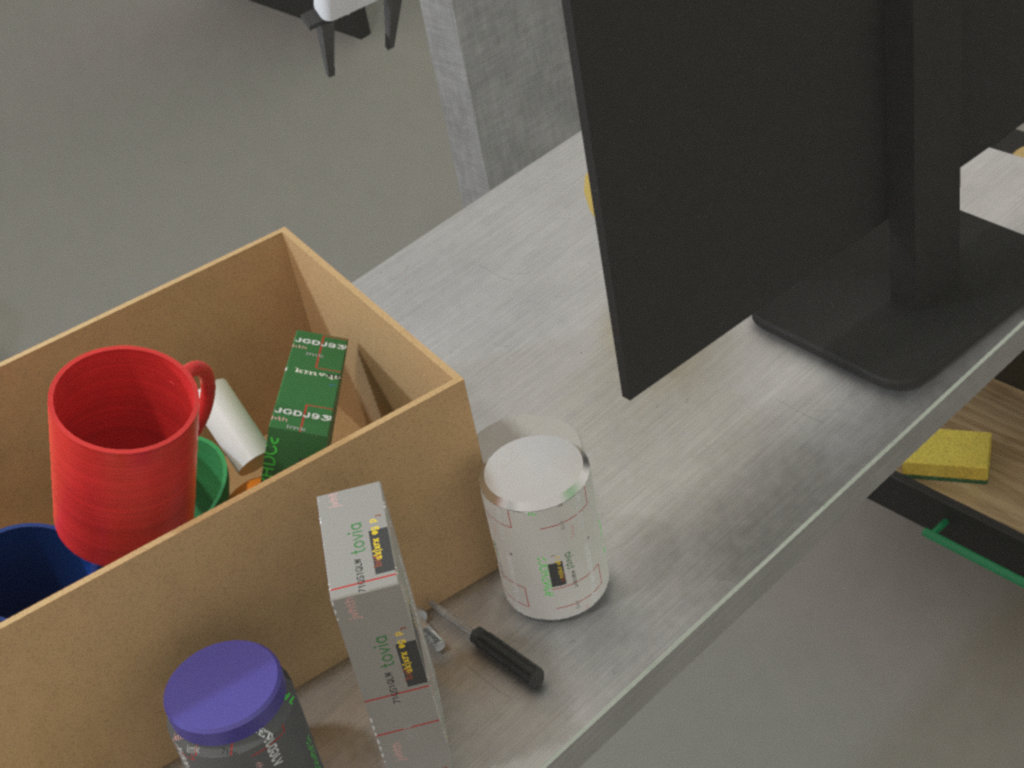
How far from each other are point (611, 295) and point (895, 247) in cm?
30.2

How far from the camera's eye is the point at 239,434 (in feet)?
3.812

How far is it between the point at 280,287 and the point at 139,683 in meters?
0.358

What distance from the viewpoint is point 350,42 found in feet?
12.231

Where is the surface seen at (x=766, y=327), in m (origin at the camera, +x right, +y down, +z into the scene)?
(0.206, -0.046, 1.316)

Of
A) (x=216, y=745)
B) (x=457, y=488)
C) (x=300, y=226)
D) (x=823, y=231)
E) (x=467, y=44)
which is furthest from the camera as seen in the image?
(x=300, y=226)

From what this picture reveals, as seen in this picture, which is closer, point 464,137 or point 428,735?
point 428,735

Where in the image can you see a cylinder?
(236,431)

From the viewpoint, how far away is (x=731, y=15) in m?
1.050

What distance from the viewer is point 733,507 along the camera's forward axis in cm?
116.8

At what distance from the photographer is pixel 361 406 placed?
1.272 meters

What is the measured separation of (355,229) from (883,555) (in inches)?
51.23

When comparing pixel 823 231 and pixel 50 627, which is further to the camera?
pixel 823 231

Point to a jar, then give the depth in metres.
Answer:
(237, 711), 0.948 metres

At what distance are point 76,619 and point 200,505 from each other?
22.6 centimetres

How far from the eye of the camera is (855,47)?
3.771 feet

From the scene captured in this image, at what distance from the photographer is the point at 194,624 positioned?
102.4cm

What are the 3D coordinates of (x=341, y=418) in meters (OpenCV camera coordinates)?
(-0.138, 0.028, 1.317)

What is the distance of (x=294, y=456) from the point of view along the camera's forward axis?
105.6 cm
